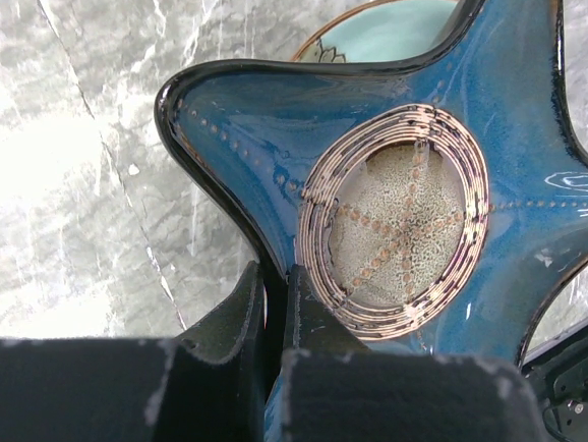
- I want to know how far the spot at (576,46) is from the camera. A rough figure will do.
- about 12 in
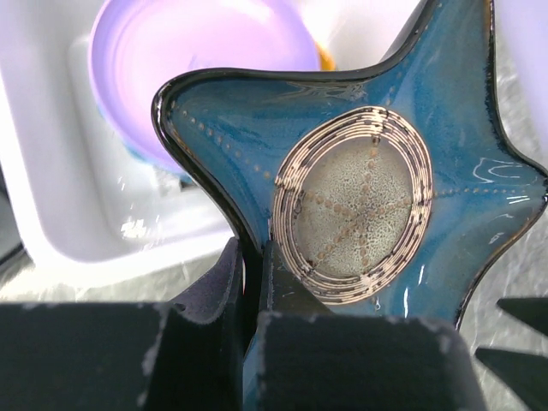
- I want to know how far the spot at (95,61) is from the camera. A rough figure will do.
- about 10 in
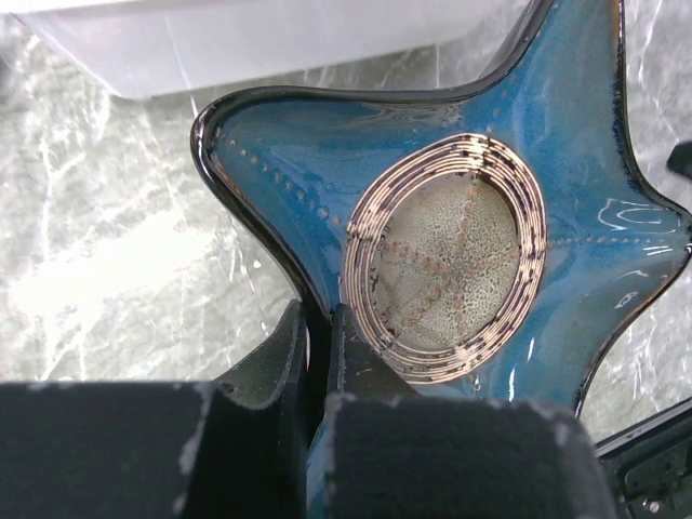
- I want to know how far the spot at (231,382) is from the camera. A rough figure will do.
- about 3 in
